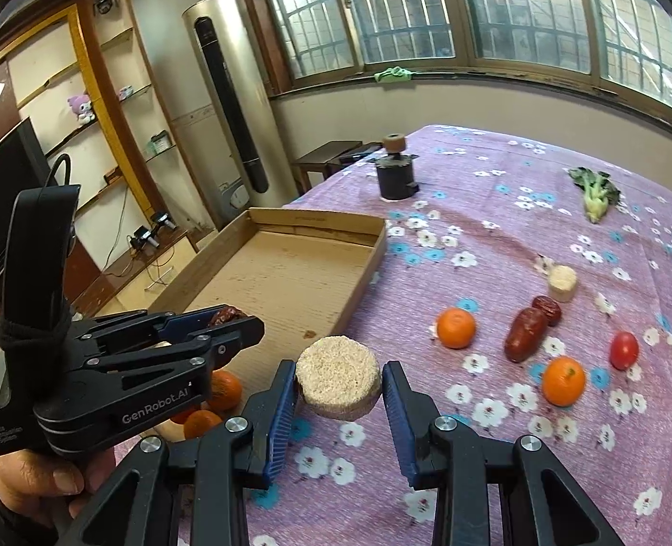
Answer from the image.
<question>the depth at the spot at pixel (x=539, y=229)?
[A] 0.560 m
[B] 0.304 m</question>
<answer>[B]</answer>
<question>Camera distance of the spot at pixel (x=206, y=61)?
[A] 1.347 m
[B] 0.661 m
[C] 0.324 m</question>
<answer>[A]</answer>
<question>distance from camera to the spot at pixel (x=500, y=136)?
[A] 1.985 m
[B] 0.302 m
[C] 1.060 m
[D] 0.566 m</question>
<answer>[D]</answer>
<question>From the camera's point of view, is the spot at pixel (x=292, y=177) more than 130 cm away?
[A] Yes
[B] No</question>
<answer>[A]</answer>
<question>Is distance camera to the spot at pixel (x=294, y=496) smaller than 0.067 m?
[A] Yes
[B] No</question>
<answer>[B]</answer>
